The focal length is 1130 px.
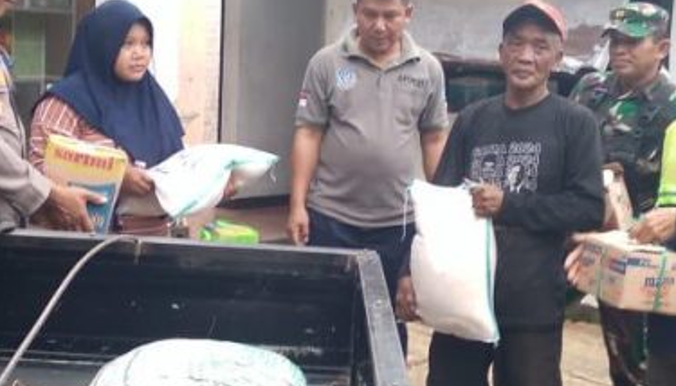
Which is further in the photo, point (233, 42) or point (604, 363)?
point (233, 42)

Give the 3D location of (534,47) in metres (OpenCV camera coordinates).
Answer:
(0.57, -0.42, 3.29)

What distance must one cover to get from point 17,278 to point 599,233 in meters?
1.63

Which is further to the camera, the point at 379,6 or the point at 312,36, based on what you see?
the point at 312,36

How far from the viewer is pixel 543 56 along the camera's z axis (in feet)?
10.8

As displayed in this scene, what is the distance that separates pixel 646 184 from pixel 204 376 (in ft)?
7.95

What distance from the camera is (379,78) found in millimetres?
3926

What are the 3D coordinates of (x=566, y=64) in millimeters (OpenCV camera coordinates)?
(1233, -695, 6133)

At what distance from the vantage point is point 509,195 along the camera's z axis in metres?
3.24

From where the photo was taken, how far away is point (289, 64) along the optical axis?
378 inches

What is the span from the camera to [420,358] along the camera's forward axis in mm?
6006

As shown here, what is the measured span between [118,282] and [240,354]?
0.86m

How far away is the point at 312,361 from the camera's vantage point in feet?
9.56

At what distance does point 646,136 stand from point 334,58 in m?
1.10

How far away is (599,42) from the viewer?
244 inches

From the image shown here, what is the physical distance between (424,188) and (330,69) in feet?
2.90

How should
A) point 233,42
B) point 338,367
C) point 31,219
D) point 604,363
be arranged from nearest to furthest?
point 338,367
point 31,219
point 604,363
point 233,42

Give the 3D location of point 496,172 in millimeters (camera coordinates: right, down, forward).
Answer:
(473, -62, 3385)

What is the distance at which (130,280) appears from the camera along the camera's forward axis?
290 centimetres

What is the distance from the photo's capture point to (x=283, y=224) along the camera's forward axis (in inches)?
344

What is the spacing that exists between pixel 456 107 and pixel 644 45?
11.8ft

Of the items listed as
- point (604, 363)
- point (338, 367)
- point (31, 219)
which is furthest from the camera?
point (604, 363)

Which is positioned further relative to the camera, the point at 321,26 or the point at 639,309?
the point at 321,26
